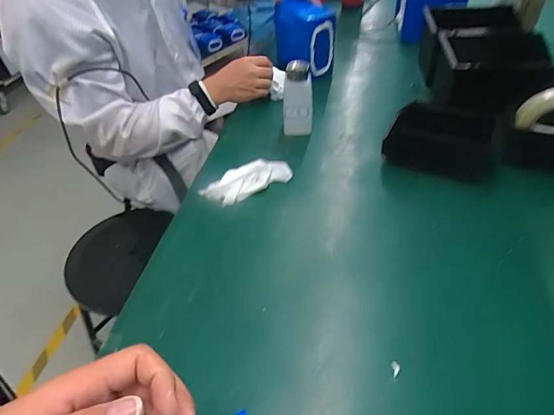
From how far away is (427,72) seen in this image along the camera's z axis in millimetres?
836

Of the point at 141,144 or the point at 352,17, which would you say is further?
the point at 352,17

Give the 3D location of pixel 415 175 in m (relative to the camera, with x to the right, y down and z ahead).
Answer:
(0.227, -0.052, 0.634)

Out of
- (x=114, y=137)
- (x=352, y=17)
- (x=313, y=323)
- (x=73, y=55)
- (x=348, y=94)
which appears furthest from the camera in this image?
(x=352, y=17)

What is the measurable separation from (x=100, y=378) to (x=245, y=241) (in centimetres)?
34.6

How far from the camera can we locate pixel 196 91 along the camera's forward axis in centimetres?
79.7

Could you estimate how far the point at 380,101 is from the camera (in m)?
0.830

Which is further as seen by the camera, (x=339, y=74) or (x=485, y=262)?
(x=339, y=74)

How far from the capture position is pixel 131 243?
3.187 feet

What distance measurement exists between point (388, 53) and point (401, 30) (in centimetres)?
9.9

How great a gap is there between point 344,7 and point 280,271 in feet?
3.350

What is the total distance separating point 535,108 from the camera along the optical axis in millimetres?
581

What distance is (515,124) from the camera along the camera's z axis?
597 millimetres

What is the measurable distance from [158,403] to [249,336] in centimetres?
23.1

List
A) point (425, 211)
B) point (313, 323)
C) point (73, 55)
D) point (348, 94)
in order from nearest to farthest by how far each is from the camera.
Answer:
point (313, 323) < point (425, 211) < point (73, 55) < point (348, 94)

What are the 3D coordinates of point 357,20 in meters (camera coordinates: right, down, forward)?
(0.245, -0.571, 1.182)

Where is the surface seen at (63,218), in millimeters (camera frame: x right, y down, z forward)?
(-1209, 65, 2193)

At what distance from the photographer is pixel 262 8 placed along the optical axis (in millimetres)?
1437

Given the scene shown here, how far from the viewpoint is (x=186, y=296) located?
0.505 metres

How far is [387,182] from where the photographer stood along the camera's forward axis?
0.635 metres

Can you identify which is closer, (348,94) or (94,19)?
(94,19)

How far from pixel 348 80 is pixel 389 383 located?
0.707 metres

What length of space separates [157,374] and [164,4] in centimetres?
88.8
